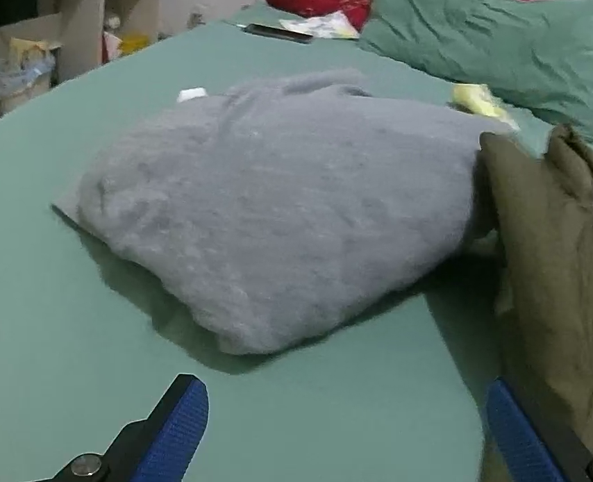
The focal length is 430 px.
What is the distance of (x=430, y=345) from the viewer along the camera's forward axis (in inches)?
10.25

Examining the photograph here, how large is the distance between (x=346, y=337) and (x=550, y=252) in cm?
13.2

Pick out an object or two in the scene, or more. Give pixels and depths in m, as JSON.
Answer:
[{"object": "folded grey blanket", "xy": [276, 205], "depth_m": 0.222}]

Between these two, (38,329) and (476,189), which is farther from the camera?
(476,189)

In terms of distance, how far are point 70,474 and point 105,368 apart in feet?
0.504

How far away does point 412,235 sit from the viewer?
245mm

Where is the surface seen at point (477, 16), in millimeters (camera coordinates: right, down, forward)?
(398, -526, 826)

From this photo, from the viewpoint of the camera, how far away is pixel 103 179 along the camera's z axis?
0.248m

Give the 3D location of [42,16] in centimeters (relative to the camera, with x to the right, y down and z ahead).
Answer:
(-94.1, -80.9, 119.4)

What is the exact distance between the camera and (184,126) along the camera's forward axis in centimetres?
24.9

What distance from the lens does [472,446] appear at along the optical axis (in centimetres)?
20.4

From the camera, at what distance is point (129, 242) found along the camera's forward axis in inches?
8.99

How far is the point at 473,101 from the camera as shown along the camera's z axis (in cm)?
67.0

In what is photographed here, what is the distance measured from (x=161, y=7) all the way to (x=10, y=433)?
1.829 meters

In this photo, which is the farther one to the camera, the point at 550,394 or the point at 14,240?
the point at 14,240

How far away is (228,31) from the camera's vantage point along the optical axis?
0.841 m

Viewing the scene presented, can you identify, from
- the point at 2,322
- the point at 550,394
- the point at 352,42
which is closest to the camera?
the point at 550,394

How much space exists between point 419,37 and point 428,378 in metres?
0.874
